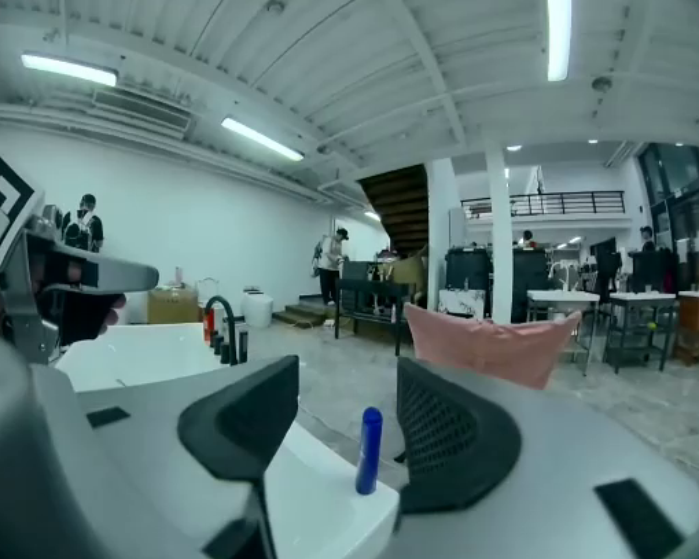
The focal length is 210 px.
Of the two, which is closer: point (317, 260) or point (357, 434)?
point (357, 434)

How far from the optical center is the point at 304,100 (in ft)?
5.98

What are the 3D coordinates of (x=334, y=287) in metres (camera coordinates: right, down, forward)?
(-0.301, 0.167, 4.143)

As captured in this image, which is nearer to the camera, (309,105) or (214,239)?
(309,105)

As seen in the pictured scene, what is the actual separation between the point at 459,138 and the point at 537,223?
16.898ft

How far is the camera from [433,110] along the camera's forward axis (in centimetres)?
186.5

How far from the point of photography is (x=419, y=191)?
341.7cm

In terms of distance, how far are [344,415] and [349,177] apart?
3.42m

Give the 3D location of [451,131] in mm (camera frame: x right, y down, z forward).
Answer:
(1385, -1956, 2192)

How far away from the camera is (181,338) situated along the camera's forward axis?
3.256 feet

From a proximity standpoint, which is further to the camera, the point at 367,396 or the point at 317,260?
the point at 317,260

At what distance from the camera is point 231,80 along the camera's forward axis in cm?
135.0

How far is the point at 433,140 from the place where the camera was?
8.047ft

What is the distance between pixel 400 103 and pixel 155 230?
3.63 metres

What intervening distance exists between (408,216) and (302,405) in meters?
3.77

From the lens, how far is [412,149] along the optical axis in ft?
8.92

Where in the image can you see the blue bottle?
[371, 449]

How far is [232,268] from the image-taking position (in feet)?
10.69
